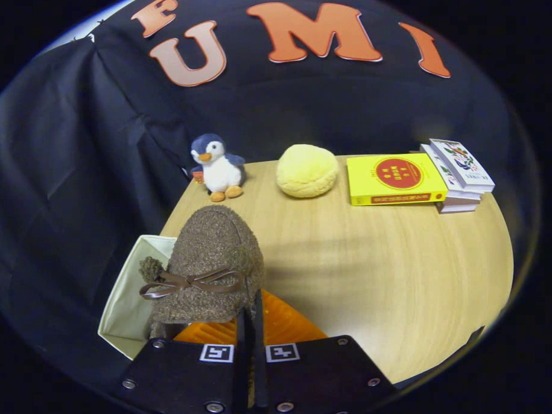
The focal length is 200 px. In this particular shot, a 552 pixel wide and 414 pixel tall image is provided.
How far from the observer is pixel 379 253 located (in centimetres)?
37.4

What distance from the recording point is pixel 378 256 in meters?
0.370

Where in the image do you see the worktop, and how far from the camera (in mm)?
(390, 270), 340 mm

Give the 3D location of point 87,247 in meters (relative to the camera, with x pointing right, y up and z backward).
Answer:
(-0.764, -0.187, -0.519)

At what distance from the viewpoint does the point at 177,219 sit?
0.578m

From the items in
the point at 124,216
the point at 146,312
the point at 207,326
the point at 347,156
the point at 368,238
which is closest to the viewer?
the point at 207,326

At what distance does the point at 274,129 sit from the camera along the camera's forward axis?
0.692 m

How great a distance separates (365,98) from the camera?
1.671 ft

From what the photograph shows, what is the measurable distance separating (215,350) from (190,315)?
0.132ft

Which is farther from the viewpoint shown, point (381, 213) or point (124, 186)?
point (124, 186)

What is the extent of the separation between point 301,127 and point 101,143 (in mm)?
905

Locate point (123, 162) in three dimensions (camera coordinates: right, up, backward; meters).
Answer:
(-0.724, 0.261, -0.729)

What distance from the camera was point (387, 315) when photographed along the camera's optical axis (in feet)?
0.911

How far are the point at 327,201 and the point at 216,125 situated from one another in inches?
22.47

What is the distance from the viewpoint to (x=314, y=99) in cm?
56.5

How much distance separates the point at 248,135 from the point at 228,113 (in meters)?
0.132

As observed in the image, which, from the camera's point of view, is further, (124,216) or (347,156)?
(124,216)

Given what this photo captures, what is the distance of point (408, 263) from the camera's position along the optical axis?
1.106ft
